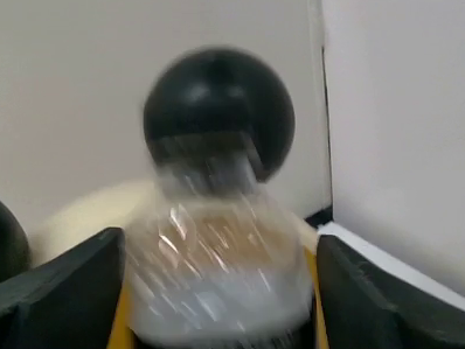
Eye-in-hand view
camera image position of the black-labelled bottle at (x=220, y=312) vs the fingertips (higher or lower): lower
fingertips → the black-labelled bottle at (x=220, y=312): 1.4 inches
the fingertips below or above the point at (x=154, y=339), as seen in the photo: above
